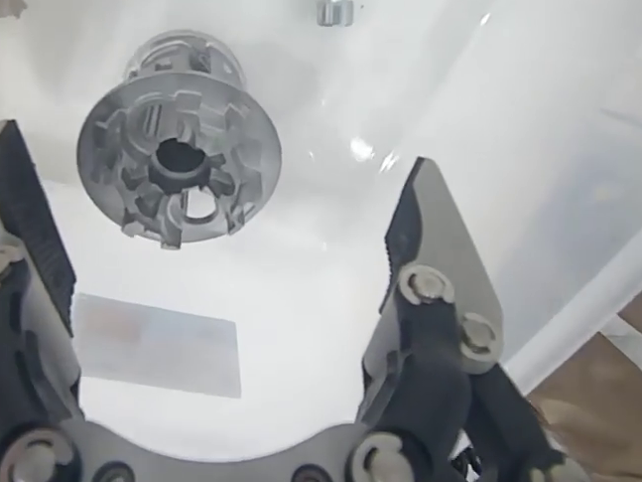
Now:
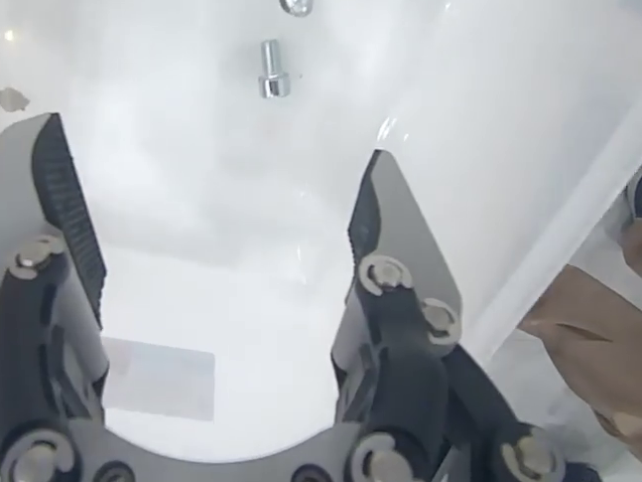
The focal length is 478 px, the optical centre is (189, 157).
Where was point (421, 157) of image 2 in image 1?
[471, 112]
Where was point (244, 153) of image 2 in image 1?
[282, 92]
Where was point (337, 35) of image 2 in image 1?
out of view
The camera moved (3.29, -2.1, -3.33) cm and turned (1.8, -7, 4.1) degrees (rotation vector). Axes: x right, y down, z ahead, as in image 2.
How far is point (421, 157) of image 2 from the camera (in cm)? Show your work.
In image 1: (471, 112)
Lens distortion: small
Corrected for the turn = (471, 112) rotated by (-1.8, 7, -4.1) degrees = (551, 100)
Parallax in x = 551 - 421 = 130 px
Pixels from centre = 551 - 189 = 362 px
Depth = (focal length · move right - pixels from centre · move ahead) / parallax = (478 · 3.29 - 362 · (-3.33)) / 130 = (1572.62 - (-1205.46)) / 130 = 2778.08 / 130 = 21.4 cm
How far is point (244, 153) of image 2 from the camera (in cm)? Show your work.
In image 1: (282, 92)
Lens distortion: small
Corrected for the turn = (282, 92) rotated by (-1.8, 7, -4.1) degrees = (339, 97)
Parallax in x = 339 - 244 = 95 px
Pixels from centre = 339 - 189 = 150 px
Depth = (focal length · move right - pixels from centre · move ahead) / parallax = (478 · 3.29 - 150 · (-3.33)) / 95 = (1572.62 - (-499.5)) / 95 = 2072.12 / 95 = 21.8 cm
